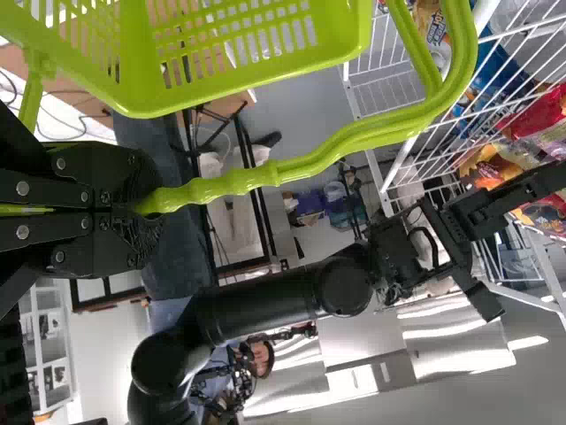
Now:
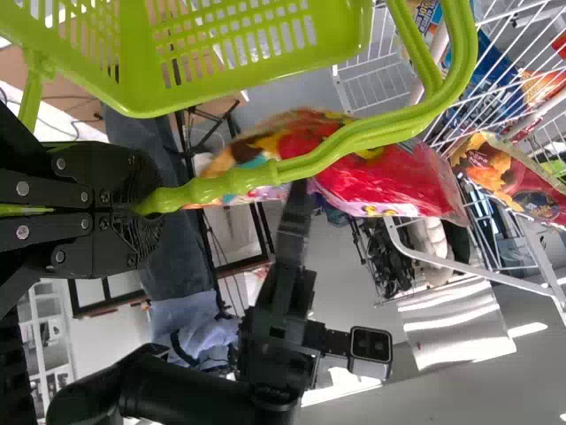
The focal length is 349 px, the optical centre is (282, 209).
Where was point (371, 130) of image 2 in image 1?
moved
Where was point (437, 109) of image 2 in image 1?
moved
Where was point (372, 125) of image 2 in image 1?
moved
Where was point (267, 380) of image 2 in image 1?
moved
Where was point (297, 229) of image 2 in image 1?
moved
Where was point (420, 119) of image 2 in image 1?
moved
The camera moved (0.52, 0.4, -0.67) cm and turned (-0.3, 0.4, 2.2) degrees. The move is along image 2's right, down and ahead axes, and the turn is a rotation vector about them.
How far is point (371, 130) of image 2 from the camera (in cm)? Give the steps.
Match in image 1: it moved, so can't triangulate
Depth: about 15.8 cm
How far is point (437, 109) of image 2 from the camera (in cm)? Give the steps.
Match in image 1: it moved, so can't triangulate
Depth: about 15.1 cm
